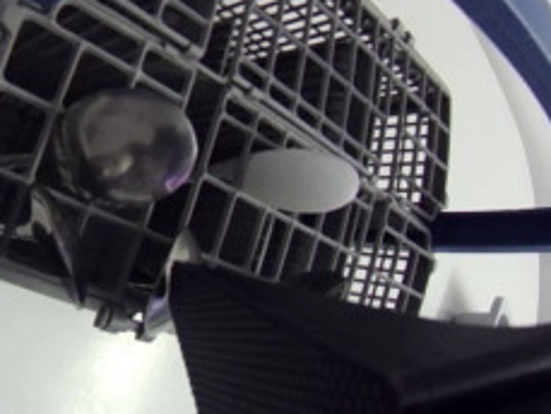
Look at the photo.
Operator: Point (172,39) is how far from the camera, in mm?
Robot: The depth is 142mm.
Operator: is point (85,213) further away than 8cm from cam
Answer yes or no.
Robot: Yes.
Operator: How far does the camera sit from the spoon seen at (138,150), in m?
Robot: Close to 0.118m.
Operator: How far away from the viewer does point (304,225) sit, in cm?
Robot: 19.3cm, roughly.
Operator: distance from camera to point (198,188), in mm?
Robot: The depth is 155mm.
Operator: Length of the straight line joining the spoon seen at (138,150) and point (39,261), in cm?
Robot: Around 3.7cm, point to point.
